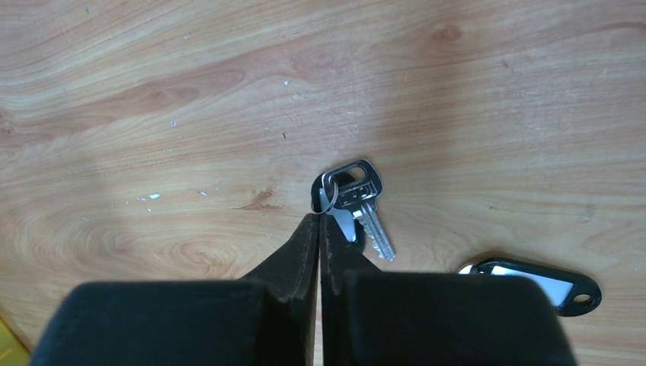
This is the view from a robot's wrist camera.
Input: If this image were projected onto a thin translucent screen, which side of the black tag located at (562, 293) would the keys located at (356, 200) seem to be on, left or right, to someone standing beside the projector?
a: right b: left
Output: b
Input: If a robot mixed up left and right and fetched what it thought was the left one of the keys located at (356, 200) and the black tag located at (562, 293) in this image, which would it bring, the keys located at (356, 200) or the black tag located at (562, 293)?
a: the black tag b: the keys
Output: a
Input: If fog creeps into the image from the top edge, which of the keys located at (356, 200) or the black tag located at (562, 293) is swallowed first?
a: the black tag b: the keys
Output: b
